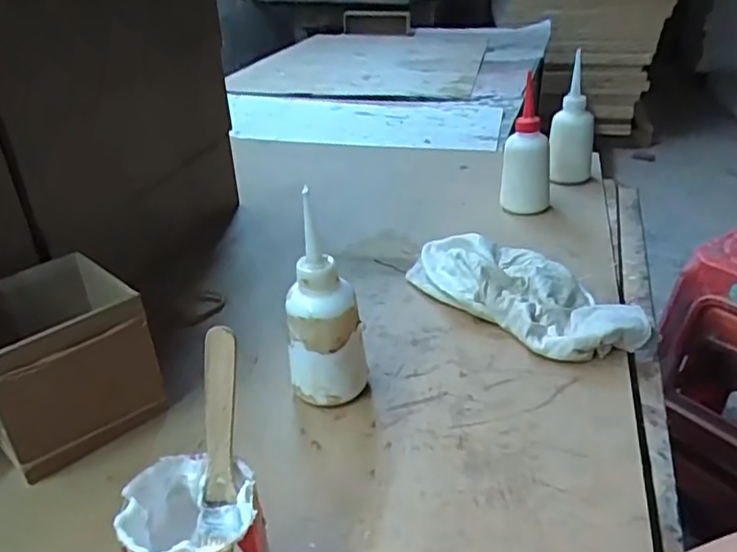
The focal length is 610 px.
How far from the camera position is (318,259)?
446 millimetres

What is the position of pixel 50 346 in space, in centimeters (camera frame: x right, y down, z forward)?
(-21.3, 4.7, 40.6)

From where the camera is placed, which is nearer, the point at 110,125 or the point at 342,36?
the point at 110,125

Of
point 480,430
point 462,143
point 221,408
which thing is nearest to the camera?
point 221,408

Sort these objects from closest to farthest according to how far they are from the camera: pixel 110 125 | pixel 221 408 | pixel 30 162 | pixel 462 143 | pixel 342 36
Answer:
1. pixel 221 408
2. pixel 30 162
3. pixel 110 125
4. pixel 462 143
5. pixel 342 36

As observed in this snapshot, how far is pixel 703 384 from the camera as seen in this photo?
1.41 metres

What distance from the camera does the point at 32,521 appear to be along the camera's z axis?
400mm

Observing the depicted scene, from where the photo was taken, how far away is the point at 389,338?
56.2cm

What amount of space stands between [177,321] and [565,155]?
59.7 centimetres

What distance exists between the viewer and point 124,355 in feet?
1.47

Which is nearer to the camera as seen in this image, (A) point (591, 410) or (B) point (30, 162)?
(A) point (591, 410)

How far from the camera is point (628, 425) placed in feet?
1.49

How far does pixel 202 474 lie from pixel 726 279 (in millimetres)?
1017

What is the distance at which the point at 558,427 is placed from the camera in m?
0.45

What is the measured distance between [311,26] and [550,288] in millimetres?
2303

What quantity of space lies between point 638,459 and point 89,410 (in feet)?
1.29

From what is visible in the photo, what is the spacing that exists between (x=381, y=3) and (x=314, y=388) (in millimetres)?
2198

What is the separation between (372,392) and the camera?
49.8 centimetres

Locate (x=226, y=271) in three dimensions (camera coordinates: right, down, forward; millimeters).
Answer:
(-161, -6, 689)

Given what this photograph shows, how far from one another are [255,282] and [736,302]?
81.9 centimetres

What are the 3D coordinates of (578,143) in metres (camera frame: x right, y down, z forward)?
(0.308, -0.195, 0.893)

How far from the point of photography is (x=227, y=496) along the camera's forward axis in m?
0.34

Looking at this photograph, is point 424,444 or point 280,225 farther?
point 280,225
